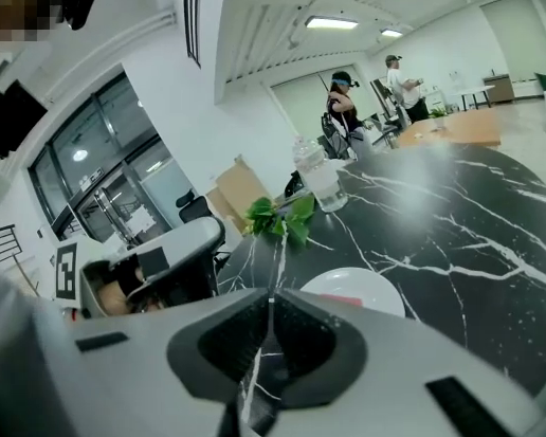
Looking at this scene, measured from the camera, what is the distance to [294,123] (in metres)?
3.170

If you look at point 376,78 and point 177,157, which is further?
point 376,78

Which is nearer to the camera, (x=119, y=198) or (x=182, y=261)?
(x=182, y=261)

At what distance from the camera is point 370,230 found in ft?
0.879

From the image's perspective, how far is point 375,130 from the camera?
3.299 metres

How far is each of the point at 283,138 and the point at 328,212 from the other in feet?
10.087

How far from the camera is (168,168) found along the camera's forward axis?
267.2cm

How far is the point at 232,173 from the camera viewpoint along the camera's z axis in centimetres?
274.6

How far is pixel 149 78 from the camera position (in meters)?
1.947

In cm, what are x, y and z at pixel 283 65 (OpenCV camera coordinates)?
(24.3, -338.1, 268.5)

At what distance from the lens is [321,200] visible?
39.0 cm

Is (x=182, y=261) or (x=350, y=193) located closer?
(x=182, y=261)

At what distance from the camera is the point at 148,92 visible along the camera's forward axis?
2037mm

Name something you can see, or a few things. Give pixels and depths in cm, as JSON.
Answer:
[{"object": "plate", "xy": [360, 281], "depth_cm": 19.5}]

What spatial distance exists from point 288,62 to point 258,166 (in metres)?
2.572

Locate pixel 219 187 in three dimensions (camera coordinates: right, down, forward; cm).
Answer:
(-94.5, -53.9, 271.5)

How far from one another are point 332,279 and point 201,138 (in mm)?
3138

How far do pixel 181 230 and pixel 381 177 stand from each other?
1.578ft
